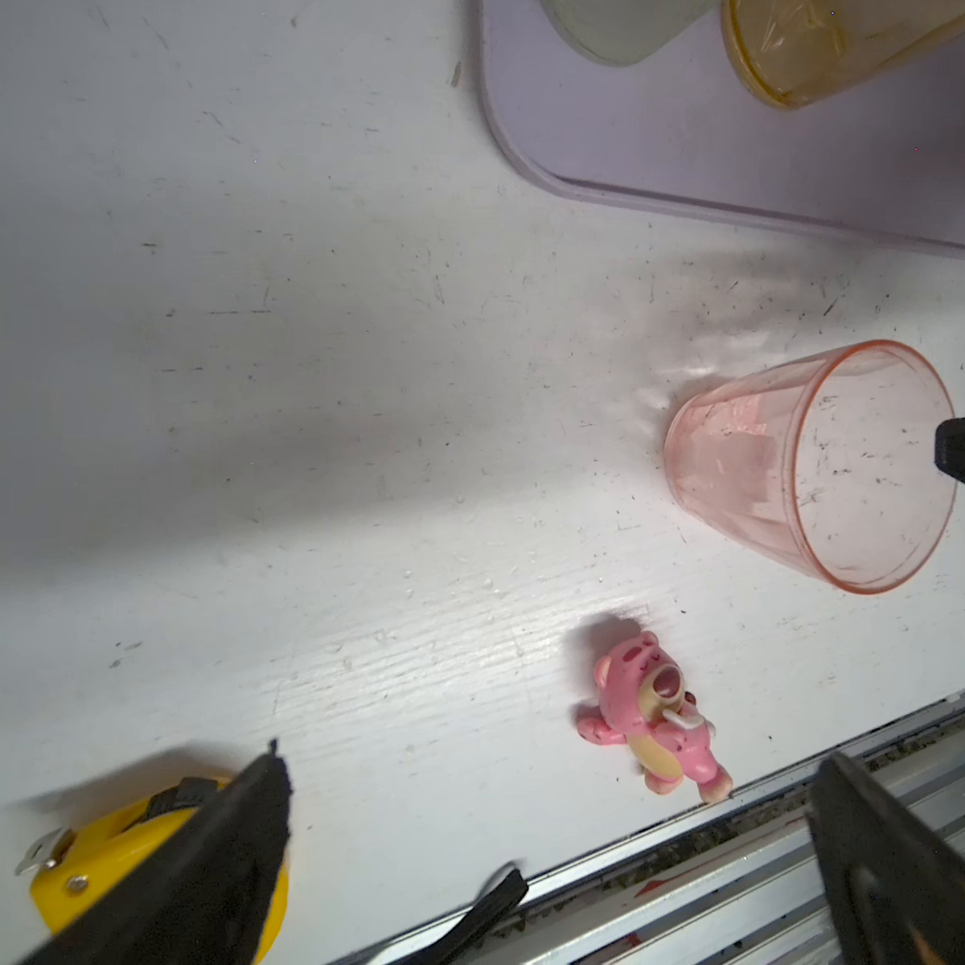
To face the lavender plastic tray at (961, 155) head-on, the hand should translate 21.8 centimeters to the right and 9.8 centimeters up.
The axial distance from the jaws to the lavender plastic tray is 25.5 centimeters.
